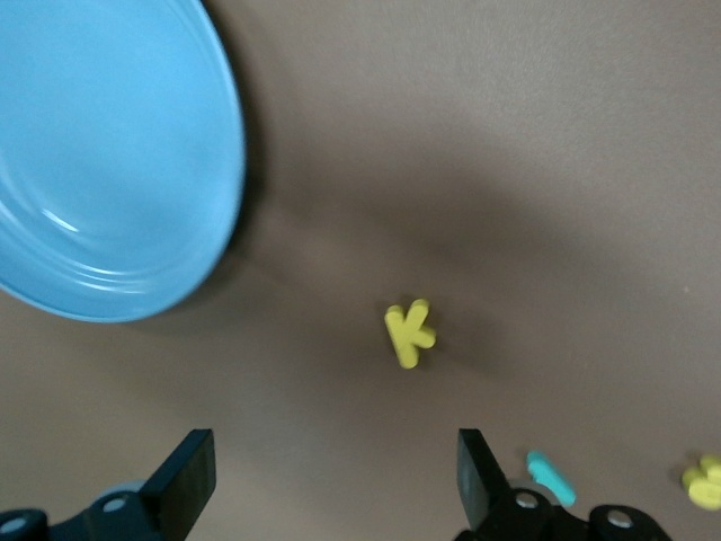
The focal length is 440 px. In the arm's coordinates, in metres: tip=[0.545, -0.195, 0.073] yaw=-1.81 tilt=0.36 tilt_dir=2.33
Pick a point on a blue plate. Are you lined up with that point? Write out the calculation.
Blue plate: pixel (101, 157)
Spot straight below the gripper: (374, 333)
Offset right in the image ≈ -0.143 m
Offset up in the image ≈ 0.095 m
Image right, in the arm's axes = (cos(yaw), sin(yaw)) = (cos(-1.81), sin(-1.81)) = (-0.237, -0.972)
Image up, in the arm's axes = (-sin(yaw), cos(yaw)) = (0.972, -0.237)
Move = offset right × image right + offset up × image up = -0.143 × (-0.237, -0.972) + 0.095 × (0.972, -0.237) = (0.126, 0.116) m
Goal = tip + move = (0.545, -0.195) + (0.126, 0.116) = (0.671, -0.079) m
Distance to move = √(0.126² + 0.116²) = 0.171 m
Lined up (within 0.02 m)? 0.171 ≥ 0.02, so no
